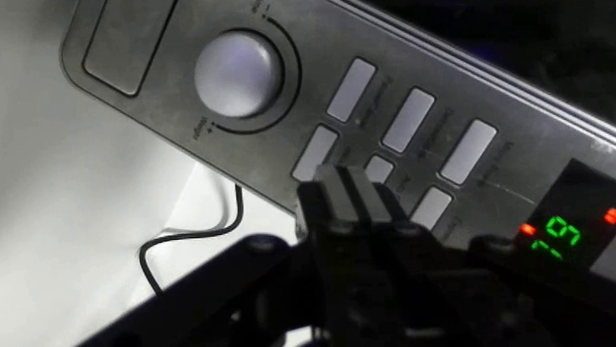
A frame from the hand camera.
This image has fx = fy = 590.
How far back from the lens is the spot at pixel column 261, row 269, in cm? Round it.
The camera is separated from the spot at pixel column 261, row 269 by 11 centimetres.
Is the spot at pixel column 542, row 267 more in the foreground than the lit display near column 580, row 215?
yes
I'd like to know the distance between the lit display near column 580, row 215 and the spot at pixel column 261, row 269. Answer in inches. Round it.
The vector from the lit display near column 580, row 215 to the spot at pixel column 261, row 269 has a length of 5 inches.
